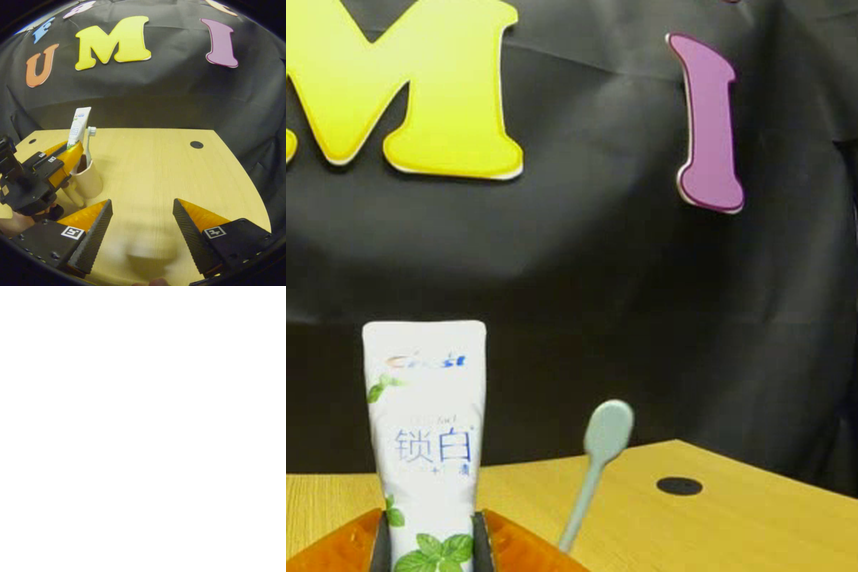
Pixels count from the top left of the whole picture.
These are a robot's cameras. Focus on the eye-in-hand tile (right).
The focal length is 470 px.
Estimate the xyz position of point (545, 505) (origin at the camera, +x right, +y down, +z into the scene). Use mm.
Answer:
(-15, 239, 398)

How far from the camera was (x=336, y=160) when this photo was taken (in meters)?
0.395

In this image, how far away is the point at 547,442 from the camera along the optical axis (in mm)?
530

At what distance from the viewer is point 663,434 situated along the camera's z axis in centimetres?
63.4

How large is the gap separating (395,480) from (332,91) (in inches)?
17.89

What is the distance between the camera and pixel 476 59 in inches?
18.35

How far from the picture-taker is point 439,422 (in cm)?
11.5

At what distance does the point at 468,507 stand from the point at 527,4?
64.2 cm

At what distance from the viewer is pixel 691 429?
2.154 feet

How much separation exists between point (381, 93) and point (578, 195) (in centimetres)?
25.0

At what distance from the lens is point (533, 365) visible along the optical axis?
50.4 cm

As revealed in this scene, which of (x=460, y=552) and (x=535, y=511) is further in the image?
(x=535, y=511)

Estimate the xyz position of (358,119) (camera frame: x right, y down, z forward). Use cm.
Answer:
(-20.5, -20.2, 40.5)

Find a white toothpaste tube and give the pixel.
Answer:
(423, 409)

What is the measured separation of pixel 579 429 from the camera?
554mm

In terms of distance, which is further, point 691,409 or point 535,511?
point 691,409

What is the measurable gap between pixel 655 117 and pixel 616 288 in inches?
10.35

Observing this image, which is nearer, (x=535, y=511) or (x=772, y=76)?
(x=535, y=511)
